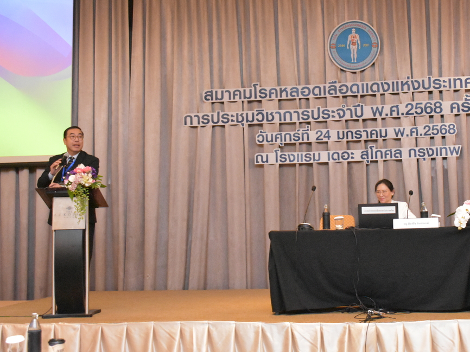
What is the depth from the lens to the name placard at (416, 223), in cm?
680.9
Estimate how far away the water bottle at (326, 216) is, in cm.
721.1
